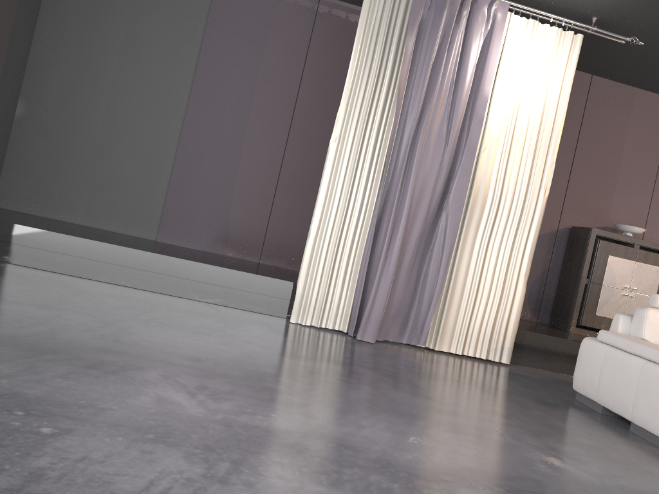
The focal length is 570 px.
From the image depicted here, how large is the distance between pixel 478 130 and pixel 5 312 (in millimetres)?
3460

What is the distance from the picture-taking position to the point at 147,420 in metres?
2.01

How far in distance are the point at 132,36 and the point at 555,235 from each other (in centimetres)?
470

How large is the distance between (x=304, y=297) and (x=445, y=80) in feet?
6.62

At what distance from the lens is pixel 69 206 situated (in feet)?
17.4

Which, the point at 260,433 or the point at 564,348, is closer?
the point at 260,433

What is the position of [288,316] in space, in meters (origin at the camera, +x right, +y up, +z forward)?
(-0.33, -0.79, 4.62)

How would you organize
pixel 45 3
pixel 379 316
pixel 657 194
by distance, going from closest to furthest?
1. pixel 379 316
2. pixel 45 3
3. pixel 657 194

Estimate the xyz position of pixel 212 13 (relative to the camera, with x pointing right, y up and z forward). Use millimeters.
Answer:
(-1122, 1960, 5445)

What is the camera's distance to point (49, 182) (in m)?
5.27

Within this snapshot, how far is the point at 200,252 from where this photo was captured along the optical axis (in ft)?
17.4

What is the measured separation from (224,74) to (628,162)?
4.37m

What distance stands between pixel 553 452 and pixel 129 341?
216 centimetres

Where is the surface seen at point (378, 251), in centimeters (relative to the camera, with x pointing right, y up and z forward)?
(38, -25, 442)

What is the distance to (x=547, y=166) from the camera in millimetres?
4783

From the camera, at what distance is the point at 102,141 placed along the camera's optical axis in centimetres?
534

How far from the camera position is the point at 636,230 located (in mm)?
5826

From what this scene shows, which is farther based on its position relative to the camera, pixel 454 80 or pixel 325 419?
pixel 454 80

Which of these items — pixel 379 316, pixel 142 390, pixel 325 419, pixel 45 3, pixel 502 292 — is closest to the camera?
pixel 142 390

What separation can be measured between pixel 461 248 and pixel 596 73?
2834 mm

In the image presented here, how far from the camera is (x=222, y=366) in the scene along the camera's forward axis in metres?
2.86

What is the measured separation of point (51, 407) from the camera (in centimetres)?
194
